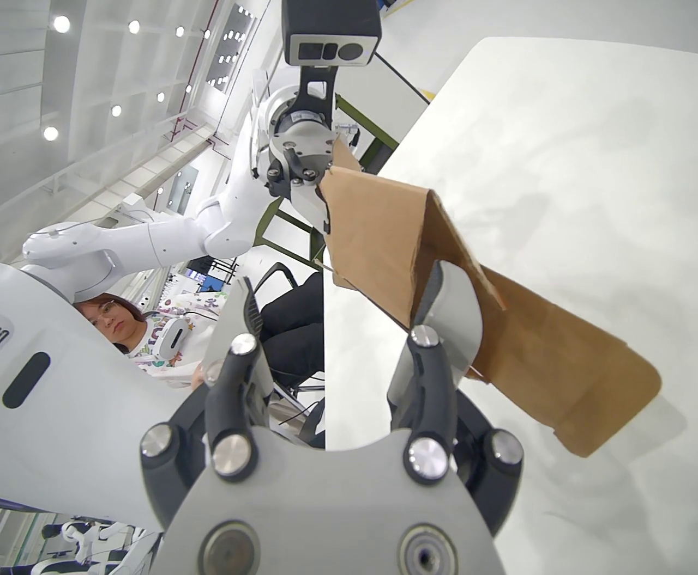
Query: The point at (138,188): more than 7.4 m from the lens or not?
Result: no
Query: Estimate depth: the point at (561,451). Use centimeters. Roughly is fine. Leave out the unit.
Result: 17
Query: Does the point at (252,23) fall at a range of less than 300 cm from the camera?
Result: no
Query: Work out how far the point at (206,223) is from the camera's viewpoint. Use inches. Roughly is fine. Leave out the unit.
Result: 20
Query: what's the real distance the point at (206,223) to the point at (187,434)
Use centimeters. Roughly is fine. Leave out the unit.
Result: 51
